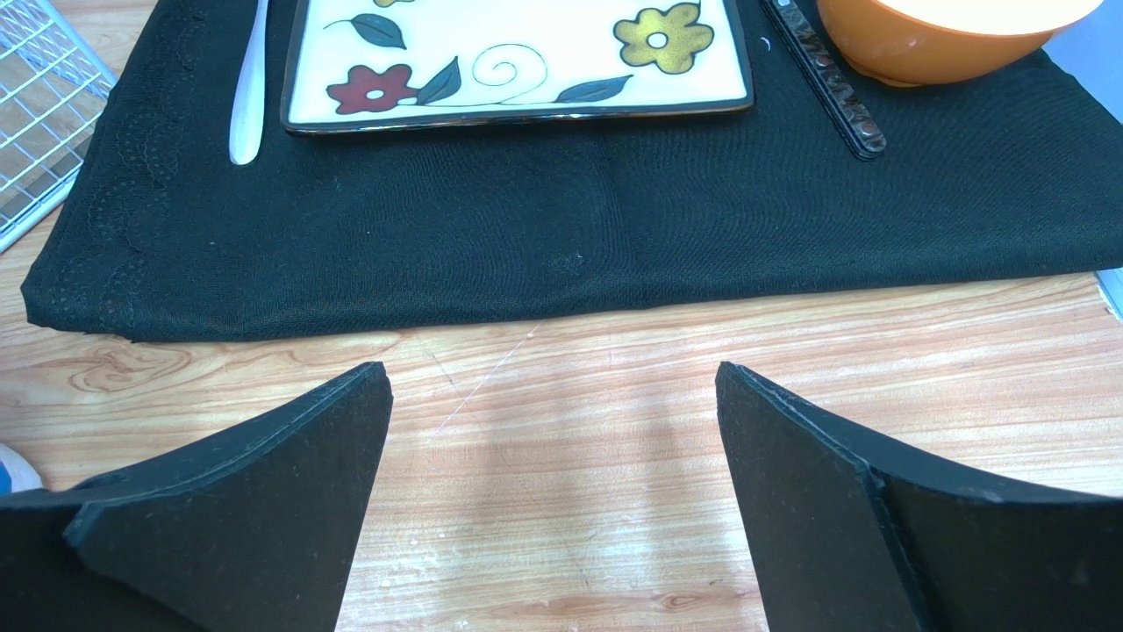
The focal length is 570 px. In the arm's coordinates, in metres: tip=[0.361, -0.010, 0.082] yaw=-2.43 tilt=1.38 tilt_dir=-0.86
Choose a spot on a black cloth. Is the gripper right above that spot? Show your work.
Black cloth: pixel (567, 250)
Where the gripper would land: (555, 447)
Error right in the picture: about 0.006 m
Error up in the picture: about 0.076 m
Picture right, in the arm's axes = (cos(yaw), sin(yaw)) = (cos(-2.43), sin(-2.43)) = (-0.757, -0.653)
Picture up, in the arm's axes = (-sin(yaw), cos(yaw)) = (0.653, -0.757)
Move = error right * picture right + error up * picture up = 0.006 * (-0.757, -0.653) + 0.076 * (0.653, -0.757) = (0.045, -0.061) m
New position = tip + move = (0.361, -0.010) + (0.045, -0.061) = (0.406, -0.071) m
Length of the move = sqrt(0.045^2 + (-0.061)^2) = 0.076 m
Lined up (within 0.02 m)? 0.076 >= 0.02, so no
